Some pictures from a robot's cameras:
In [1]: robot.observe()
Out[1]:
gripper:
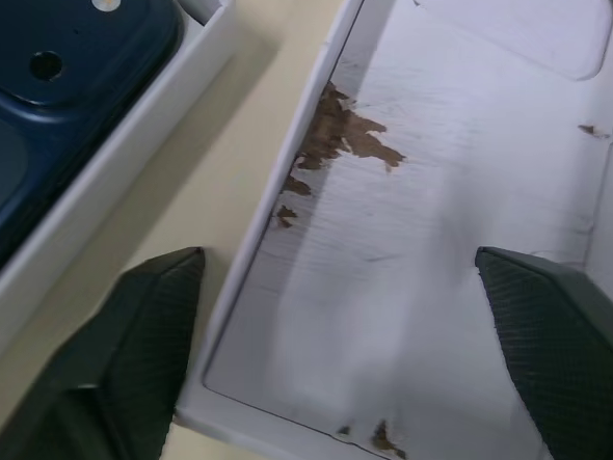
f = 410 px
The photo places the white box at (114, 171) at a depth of 9.4 cm.
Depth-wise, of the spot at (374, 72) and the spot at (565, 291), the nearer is the spot at (565, 291).
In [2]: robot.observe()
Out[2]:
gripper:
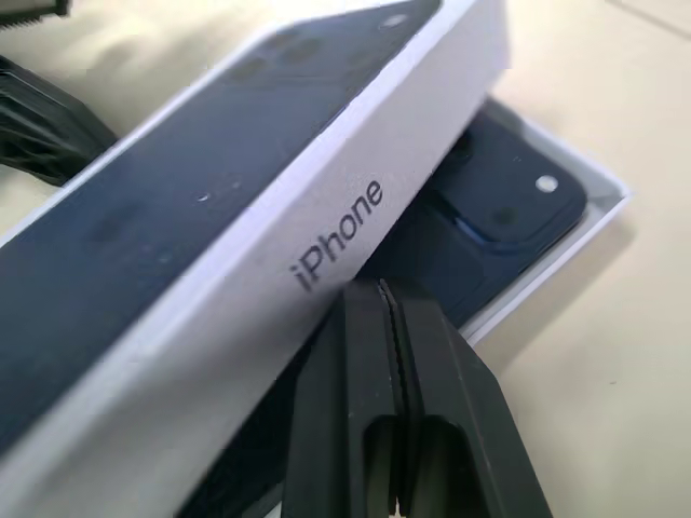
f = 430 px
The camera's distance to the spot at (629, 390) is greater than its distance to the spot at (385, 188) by 2.7 cm.
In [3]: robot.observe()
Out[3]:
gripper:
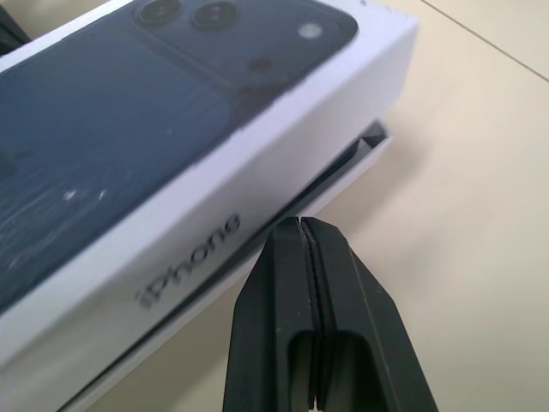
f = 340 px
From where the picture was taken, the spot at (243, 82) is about 8.3 cm away.
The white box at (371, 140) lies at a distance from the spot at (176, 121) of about 7.2 cm.
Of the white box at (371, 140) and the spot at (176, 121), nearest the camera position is the spot at (176, 121).
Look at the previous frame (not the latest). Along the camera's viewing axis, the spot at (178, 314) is 6.5 cm out.
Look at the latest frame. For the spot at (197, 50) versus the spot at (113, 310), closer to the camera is the spot at (113, 310).
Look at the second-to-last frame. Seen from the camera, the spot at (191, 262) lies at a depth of 7.0 cm.
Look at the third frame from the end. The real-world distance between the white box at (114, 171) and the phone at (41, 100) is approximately 2.0 cm.
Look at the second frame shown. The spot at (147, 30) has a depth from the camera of 22.6 cm.
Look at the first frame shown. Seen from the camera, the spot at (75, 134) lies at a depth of 8.5 cm.
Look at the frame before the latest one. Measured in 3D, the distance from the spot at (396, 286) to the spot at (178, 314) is 4.0 cm.
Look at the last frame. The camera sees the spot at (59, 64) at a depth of 9.7 cm.
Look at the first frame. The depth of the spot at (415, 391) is 9.4 cm.
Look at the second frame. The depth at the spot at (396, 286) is 8.4 cm.
